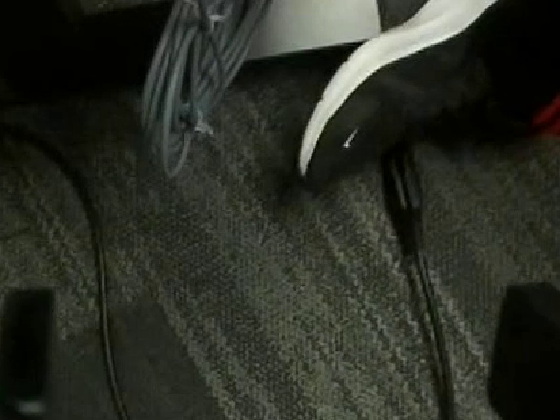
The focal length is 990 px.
Let me know the depth of the surface at 357,133. Measure in m. Leave out the unit.

1.166

Estimate the distance that separates the surface at 204,320 and the surface at 387,170. Measure in m. Leave out the unit.

0.280

i need the depth for the surface at 98,335
Measure in m. Leave out the unit.

1.149

What's the z-distance of the surface at 400,122 from the camera (m)? Leave out the unit.

1.191

